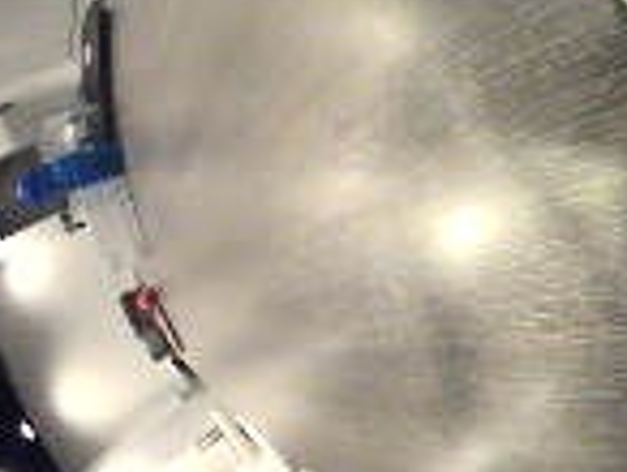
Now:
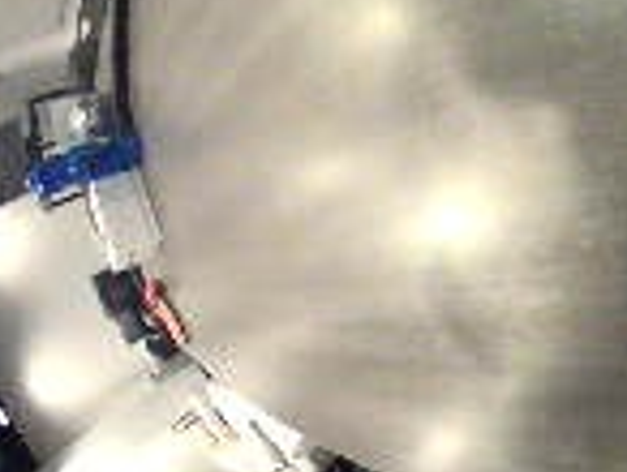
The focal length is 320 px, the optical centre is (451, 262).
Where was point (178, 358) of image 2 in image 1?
[204, 375]
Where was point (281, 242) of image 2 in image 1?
[196, 223]
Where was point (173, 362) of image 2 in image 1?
[200, 379]
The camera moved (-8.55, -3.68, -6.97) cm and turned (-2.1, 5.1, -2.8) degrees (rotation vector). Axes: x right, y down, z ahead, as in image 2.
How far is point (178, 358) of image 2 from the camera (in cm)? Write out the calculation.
Same point in image 1: (204, 375)
Lens distortion: too large to triangulate
Estimated depth ~ 341.9 cm
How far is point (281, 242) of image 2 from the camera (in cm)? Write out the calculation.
Same point in image 1: (196, 223)
Lens distortion: too large to triangulate
Estimated depth ~ 29.1 cm
